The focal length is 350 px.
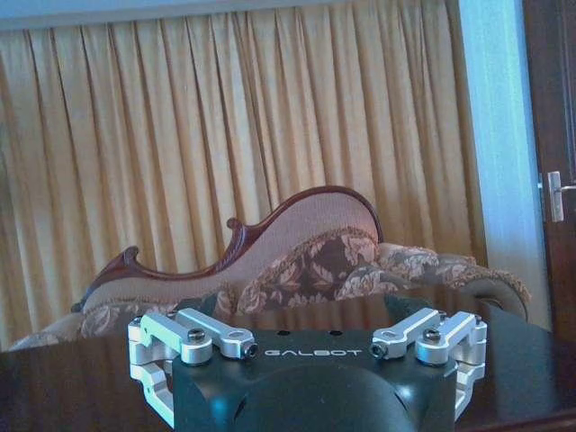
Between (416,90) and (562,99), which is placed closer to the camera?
(562,99)

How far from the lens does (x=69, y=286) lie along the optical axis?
2.406m

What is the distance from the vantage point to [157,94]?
7.825ft

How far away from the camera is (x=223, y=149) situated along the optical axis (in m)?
2.407

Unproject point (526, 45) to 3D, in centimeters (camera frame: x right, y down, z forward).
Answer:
(114.9, -81.8, 165.6)

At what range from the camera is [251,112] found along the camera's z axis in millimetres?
2435

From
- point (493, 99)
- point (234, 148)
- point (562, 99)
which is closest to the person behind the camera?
point (562, 99)

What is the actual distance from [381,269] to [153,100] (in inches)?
75.60

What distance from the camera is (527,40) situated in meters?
1.645

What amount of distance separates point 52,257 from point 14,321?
19.21 inches

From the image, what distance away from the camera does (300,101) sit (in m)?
2.508

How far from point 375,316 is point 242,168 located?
1880 mm

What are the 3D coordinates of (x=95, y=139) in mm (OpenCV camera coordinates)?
(-1273, -531, 2363)

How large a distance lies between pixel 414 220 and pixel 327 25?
154.2 cm

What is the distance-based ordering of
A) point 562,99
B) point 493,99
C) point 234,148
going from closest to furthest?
point 562,99 → point 493,99 → point 234,148

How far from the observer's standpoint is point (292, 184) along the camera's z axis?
254.6 cm

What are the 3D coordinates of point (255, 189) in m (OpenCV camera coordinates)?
(-0.197, -0.192, 2.409)

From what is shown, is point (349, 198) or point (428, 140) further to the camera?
point (428, 140)

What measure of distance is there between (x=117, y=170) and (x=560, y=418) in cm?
252.5

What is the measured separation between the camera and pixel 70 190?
2.358 meters

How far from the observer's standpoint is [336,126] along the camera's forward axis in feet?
8.320

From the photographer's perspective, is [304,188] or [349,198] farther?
[304,188]

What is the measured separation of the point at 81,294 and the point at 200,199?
104.4cm
